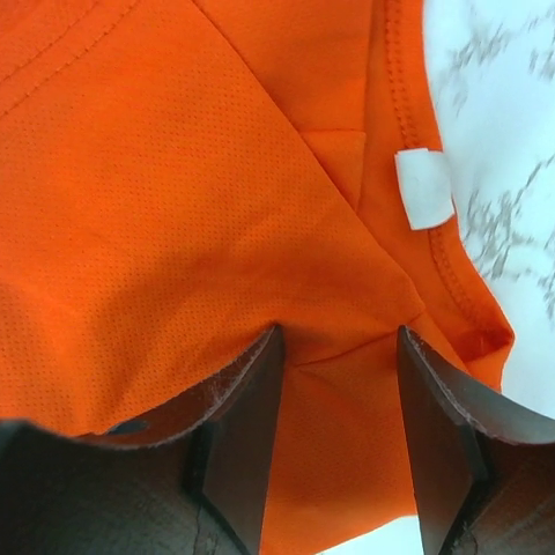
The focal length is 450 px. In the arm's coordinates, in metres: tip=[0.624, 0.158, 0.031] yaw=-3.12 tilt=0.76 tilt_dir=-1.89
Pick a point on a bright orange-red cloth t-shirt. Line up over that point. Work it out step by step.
Bright orange-red cloth t-shirt: at (187, 191)
Where the gripper would land: (333, 337)
Offset right in the picture ≈ -0.044 m
Offset up in the picture ≈ 0.048 m
Picture right, in the arm's axes = (cos(yaw), sin(yaw)) = (cos(-3.12), sin(-3.12)) = (-1.000, -0.022)
Picture up, in the arm's axes = (-sin(yaw), cos(yaw)) = (0.022, -1.000)
Move = offset right * picture right + offset up * picture up = -0.044 * (-1.000, -0.022) + 0.048 * (0.022, -1.000) = (0.045, -0.047) m
Goal = tip + move = (0.624, 0.158) + (0.045, -0.047) = (0.669, 0.111) m
Distance to move = sqrt(0.045^2 + (-0.047)^2) = 0.065 m
Lined up to begin with (within 0.02 m)? 0.065 >= 0.02, so no
